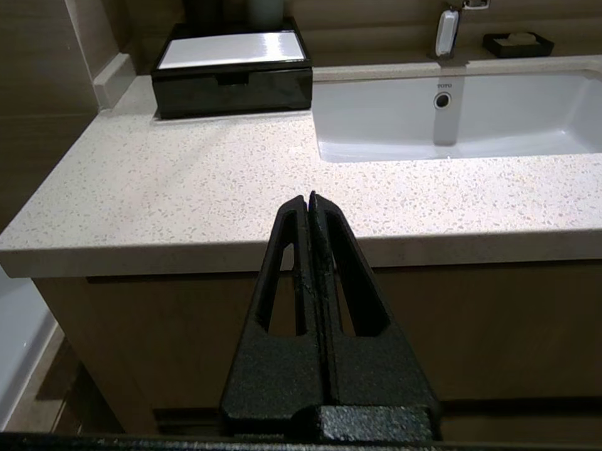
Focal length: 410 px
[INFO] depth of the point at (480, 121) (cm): 76.1
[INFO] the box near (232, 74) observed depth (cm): 53.4
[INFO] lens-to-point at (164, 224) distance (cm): 37.8
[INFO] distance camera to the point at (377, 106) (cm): 72.8
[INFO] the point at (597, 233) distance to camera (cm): 38.0
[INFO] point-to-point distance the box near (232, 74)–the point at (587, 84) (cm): 60.4
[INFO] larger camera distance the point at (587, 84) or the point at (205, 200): point at (587, 84)
